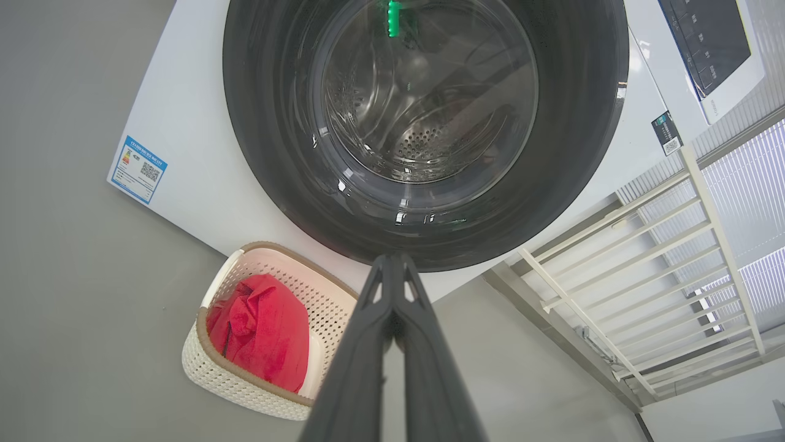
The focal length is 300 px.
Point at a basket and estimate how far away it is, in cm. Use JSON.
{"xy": [328, 298], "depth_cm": 62.4}
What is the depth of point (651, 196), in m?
1.349
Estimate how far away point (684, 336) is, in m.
1.824
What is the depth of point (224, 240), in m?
0.580
